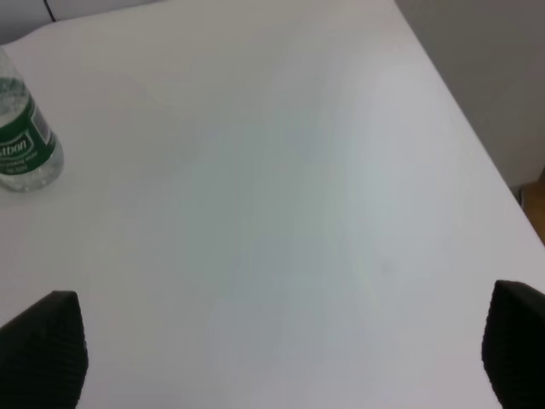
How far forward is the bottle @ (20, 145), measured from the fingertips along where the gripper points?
Moving straight along its axis, the tool tip reaches the level of the bottle @ (20, 145) after 12.4 in.

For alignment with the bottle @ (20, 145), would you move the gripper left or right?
With the gripper as reference, the bottle @ (20, 145) sits to the left.

